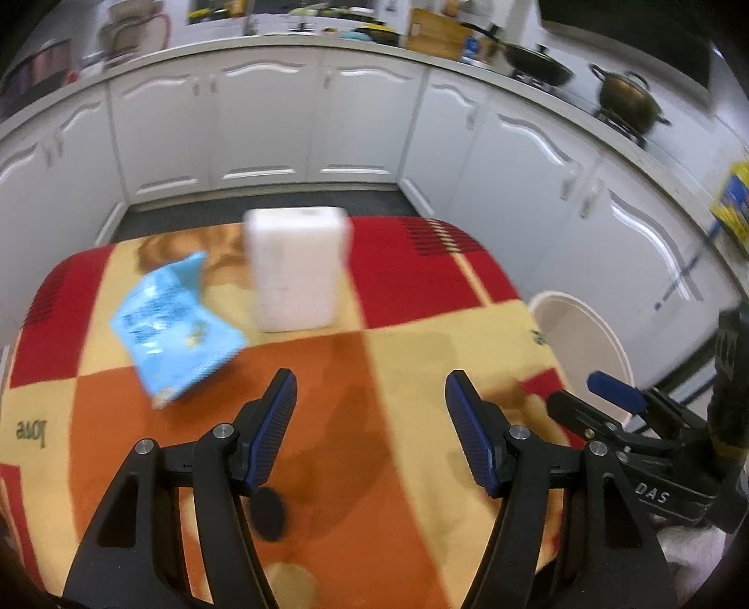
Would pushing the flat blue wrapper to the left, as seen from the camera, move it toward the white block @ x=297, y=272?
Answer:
no
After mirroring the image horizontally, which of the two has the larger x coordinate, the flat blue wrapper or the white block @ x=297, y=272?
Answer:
the flat blue wrapper
